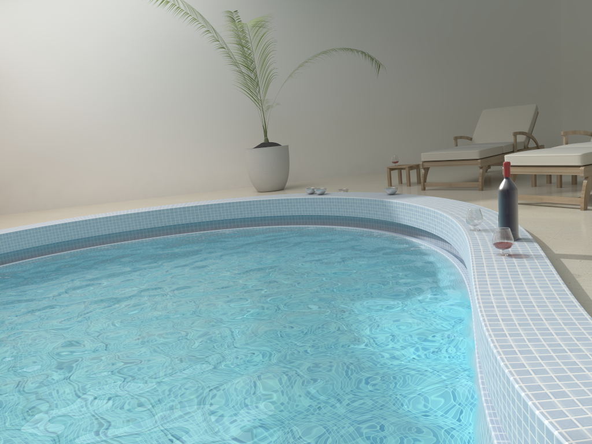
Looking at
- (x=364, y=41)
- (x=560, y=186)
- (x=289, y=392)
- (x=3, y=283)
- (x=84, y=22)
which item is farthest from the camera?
(x=364, y=41)

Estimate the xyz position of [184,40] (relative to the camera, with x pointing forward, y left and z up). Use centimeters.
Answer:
(803, 174, 285)

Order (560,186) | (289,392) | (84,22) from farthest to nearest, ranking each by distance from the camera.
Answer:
(84,22) → (560,186) → (289,392)

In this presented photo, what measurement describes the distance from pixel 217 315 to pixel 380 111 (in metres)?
6.31

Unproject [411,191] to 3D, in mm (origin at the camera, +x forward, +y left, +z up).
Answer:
(5930, -1341, 351)

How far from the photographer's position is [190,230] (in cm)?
621

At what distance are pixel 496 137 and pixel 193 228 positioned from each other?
157 inches

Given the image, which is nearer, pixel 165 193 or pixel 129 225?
pixel 129 225

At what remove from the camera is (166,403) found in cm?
211

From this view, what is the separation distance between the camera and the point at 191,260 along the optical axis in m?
4.69

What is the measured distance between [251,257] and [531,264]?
8.73 feet

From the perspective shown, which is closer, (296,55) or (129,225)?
(129,225)

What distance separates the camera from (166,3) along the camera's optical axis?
24.0 ft

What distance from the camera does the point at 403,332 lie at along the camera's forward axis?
8.48ft

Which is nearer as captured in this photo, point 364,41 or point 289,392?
point 289,392

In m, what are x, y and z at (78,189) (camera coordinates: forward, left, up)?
(8.14, 3.45, 0.51)

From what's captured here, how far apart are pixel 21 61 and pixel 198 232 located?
167 inches

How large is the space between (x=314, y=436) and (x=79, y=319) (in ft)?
6.98

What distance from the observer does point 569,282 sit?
2303mm

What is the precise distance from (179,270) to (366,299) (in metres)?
1.86

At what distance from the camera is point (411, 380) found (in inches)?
82.4

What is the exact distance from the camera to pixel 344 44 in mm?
8389

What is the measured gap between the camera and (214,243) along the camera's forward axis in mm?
5397
